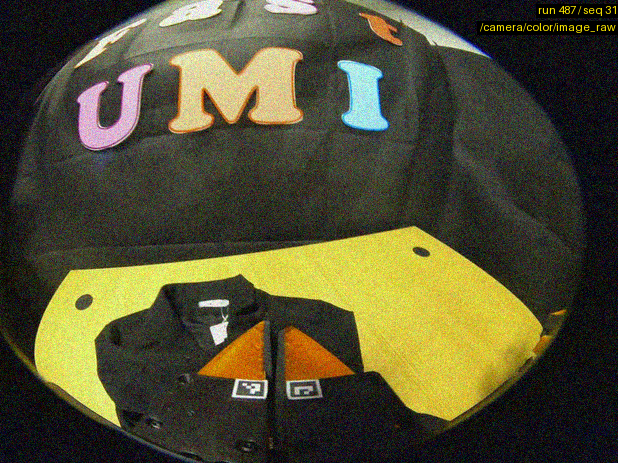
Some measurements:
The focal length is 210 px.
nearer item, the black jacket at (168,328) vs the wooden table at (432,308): The black jacket.
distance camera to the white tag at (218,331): 9.4 inches.
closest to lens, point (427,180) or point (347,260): Point (347,260).
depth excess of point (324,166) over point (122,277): 9.8 inches.
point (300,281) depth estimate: 15.0 inches.
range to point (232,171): 18.5 inches.
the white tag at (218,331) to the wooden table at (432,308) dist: 14.8 inches.
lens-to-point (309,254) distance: 18.5 inches.
